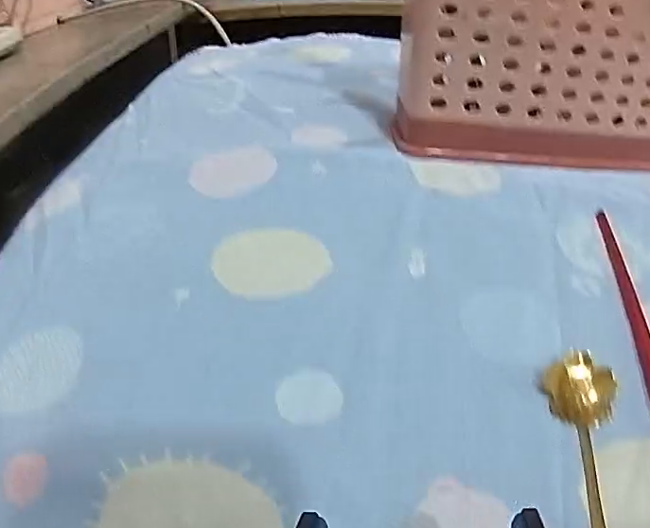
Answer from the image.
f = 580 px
what depth is the spot at pixel (294,452) at

Roughly 17.9 cm from the viewpoint.

What is the depth value of the spot at pixel (320,466)?

Around 17.5 cm.

The spot at pixel (582,149) and the spot at pixel (320,466): distance?

Estimated: 26.4 cm.

closer to camera: the spot at pixel (300,460) or the spot at pixel (582,149)?

Looks like the spot at pixel (300,460).

Find the distance between the spot at pixel (44,333) and the camera.

Close to 23.2 cm.

How far does the camera sit from the spot at pixel (574,414)?

The depth is 18.4 cm.

Work out how far the spot at pixel (86,176) is from the camera's viewpoint.

The spot at pixel (86,176) sits about 34.2 cm away.

